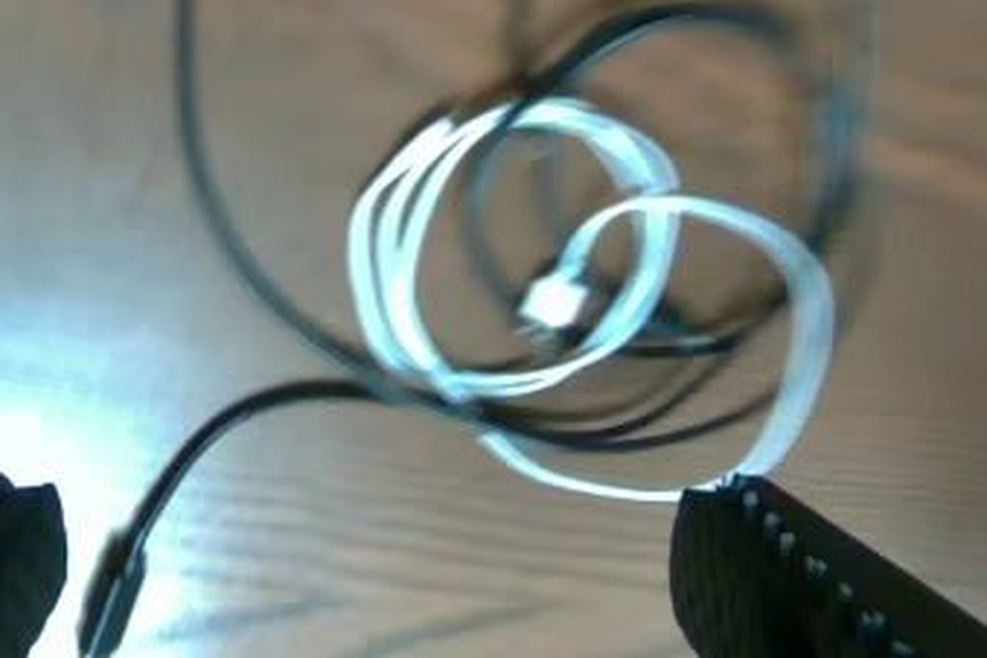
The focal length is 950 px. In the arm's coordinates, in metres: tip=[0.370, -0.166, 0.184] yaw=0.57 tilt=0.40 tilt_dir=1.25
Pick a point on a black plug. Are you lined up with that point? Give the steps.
Black plug: at (117, 577)
Spot straight below the gripper: (163, 174)
Gap right in the picture ≈ -0.020 m
Gap up in the picture ≈ -0.131 m
Picture right, in the arm's axes = (cos(yaw), sin(yaw)) = (cos(0.57), sin(0.57)) = (0.842, 0.540)
Picture up, in the arm's axes = (-sin(yaw), cos(yaw)) = (-0.540, 0.842)
Move = gap right * picture right + gap up * picture up = -0.020 * (0.842, 0.540) + (-0.131) * (-0.540, 0.842) = (0.054, -0.121) m
Target = tip + move = (0.370, -0.166) + (0.054, -0.121) = (0.424, -0.287) m
Distance to move = sqrt(0.054^2 + (-0.121)^2) = 0.133 m
Lined up (within 0.02 m)? 0.133 >= 0.02, so no
